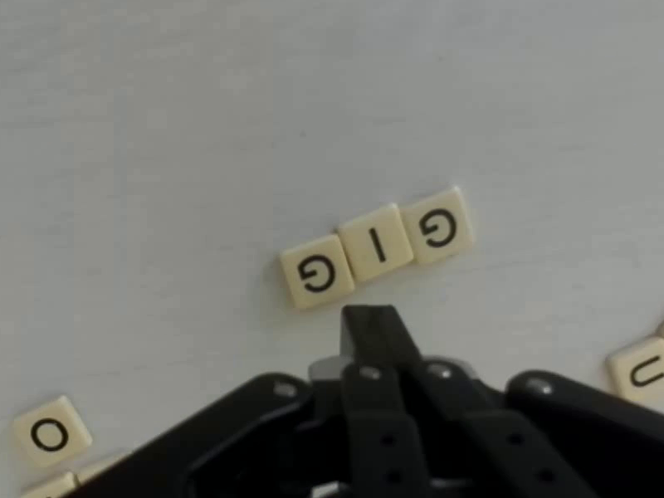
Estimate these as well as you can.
Q1. At what distance from the camera does the point at (x=247, y=344) appear? No need to be exact. Say it as you would aloud.
A1. seven inches

Q2. Depth to the point at (x=452, y=480), please. No need to be exact. Say it as you would aloud.
A2. four inches

Q3. What distance is the point at (x=653, y=131) from the camera at? No need to be exact. Say it as you would aloud.
A3. eight inches

Q4. I want to know how far the point at (x=277, y=3) is from the camera. No need to be exact. Say it as you would aloud.
A4. six inches

Q5. Estimate the camera's range to the point at (x=279, y=228). No need to be exact. Say it as you would aloud.
A5. seven inches

Q6. How far does the point at (x=593, y=180) lie from the point of view of this shot? No need to be exact. Say it as you would aloud.
A6. eight inches

Q7. Estimate depth: the point at (x=394, y=266). No need to be exact. Say it as you would aloud.
A7. seven inches

Q8. Can you measure the point at (x=653, y=131) to the point at (x=394, y=266)? No need to be exact. Say it as you would aloud.
A8. three inches

